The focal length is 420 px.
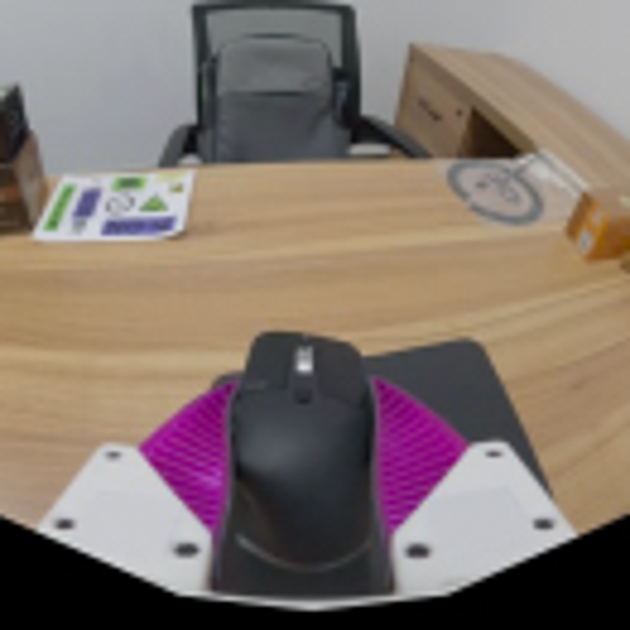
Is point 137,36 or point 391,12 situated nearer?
point 137,36

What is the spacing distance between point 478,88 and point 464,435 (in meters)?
0.94

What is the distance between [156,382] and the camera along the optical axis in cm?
33.7

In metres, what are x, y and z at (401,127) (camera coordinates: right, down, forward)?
(0.303, -0.635, 1.325)

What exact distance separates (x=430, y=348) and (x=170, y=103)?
1.51 m

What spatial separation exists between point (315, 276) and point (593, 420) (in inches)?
13.00

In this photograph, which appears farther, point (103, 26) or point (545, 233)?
point (103, 26)

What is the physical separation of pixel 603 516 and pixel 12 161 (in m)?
0.70

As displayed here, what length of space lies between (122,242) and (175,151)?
46.2 centimetres

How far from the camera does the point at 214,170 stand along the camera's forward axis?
0.55m

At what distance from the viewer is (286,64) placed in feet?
2.64

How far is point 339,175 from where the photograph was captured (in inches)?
22.32

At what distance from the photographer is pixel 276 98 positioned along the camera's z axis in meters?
0.83

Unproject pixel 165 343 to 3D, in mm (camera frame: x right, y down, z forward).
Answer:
(-133, 30, 363)

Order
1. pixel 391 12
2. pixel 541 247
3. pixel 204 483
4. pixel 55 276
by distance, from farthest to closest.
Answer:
pixel 391 12 → pixel 541 247 → pixel 55 276 → pixel 204 483

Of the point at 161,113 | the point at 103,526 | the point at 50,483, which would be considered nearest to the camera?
the point at 103,526

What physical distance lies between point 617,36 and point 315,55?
3.035 ft

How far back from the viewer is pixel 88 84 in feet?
4.21

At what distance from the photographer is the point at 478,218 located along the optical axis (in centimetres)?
53.4

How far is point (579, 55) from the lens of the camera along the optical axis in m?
0.95

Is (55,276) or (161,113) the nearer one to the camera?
(55,276)

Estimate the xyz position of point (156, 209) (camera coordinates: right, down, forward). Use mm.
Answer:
(-194, -123, 476)

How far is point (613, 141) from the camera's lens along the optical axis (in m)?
0.83
